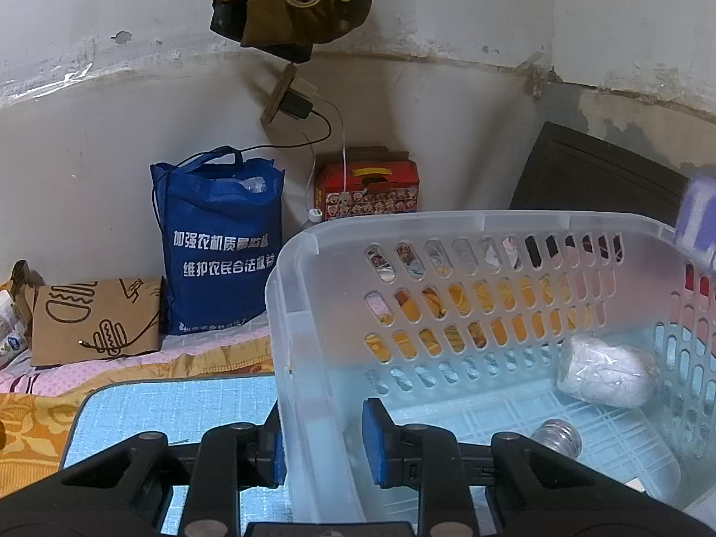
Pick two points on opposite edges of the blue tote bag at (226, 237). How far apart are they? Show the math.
Actual size ≈ 24.5 cm
Edge pixels: (162, 244), (282, 232)
Size in the image = √((282 - 162)² + (244 - 232)²) = 121 px
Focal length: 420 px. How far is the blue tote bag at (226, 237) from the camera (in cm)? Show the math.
Distance = focal length · actual size / size in the image = 420 · 24.5 / 121 = 85.0 cm
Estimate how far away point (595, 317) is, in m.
0.256
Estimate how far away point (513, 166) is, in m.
1.154
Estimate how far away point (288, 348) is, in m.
0.141
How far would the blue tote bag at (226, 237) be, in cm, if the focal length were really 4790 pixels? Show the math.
Distance = focal length · actual size / size in the image = 4790 · 24.5 / 121 = 969.9 cm
